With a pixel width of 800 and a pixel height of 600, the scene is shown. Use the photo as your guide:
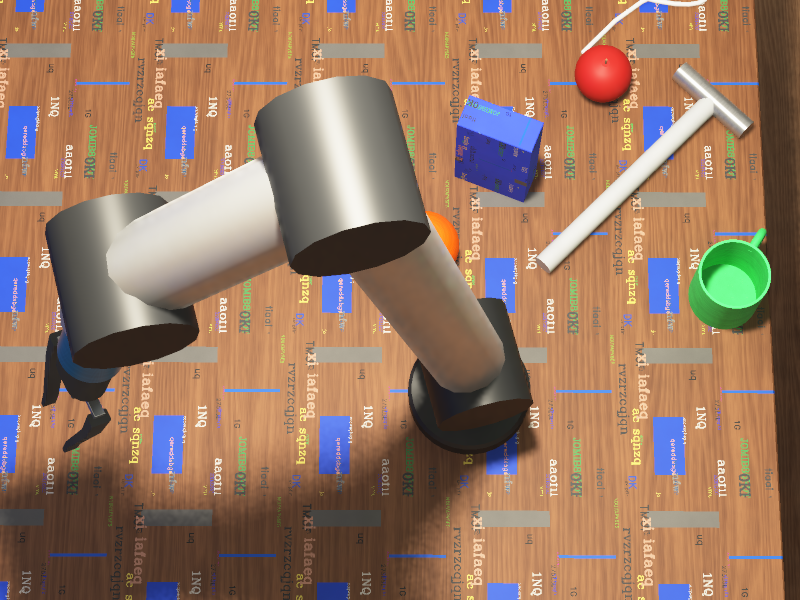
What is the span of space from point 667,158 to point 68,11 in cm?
75.7

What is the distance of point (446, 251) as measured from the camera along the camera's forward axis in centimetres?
166.6

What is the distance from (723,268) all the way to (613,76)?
0.859 feet

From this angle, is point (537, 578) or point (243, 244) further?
point (537, 578)

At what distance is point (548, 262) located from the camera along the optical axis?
2241 mm

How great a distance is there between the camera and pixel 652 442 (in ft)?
7.235

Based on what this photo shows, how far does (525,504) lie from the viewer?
7.173 ft

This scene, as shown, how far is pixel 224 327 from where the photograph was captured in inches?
88.55

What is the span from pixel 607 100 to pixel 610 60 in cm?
5.0

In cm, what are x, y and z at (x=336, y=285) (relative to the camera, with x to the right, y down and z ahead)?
(-7.5, -1.7, 226.2)

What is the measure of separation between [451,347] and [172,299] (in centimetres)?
37.6

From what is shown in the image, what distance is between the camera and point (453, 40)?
2349 millimetres

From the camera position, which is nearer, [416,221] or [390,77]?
[416,221]

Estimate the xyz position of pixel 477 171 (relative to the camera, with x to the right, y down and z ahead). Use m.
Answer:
(0.091, -0.151, 2.250)

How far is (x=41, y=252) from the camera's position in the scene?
2.277 metres

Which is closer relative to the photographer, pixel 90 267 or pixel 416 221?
pixel 416 221

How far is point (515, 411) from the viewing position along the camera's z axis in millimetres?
2089
